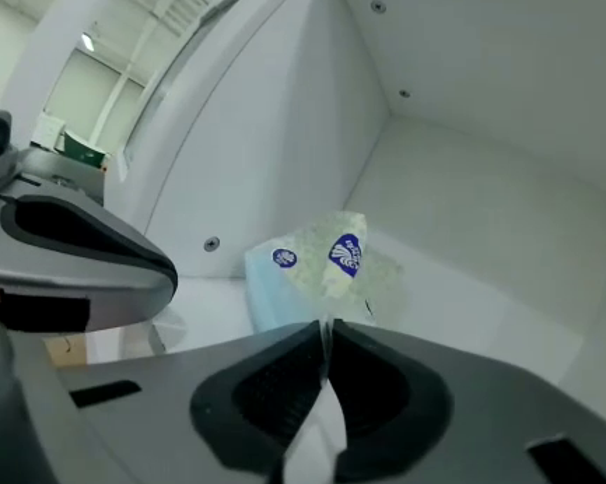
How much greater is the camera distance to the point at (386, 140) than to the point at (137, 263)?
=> By about 19.0 cm.
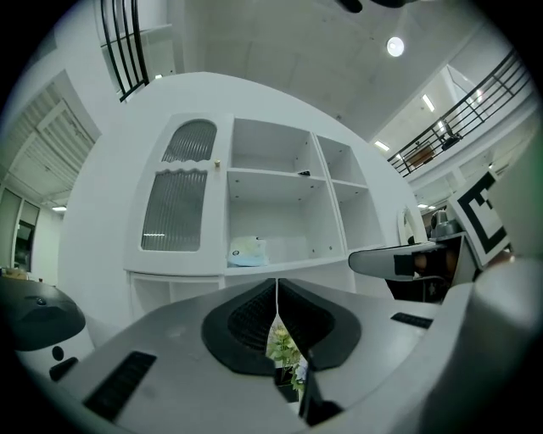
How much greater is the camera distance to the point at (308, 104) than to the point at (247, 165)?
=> By about 59.4 cm.
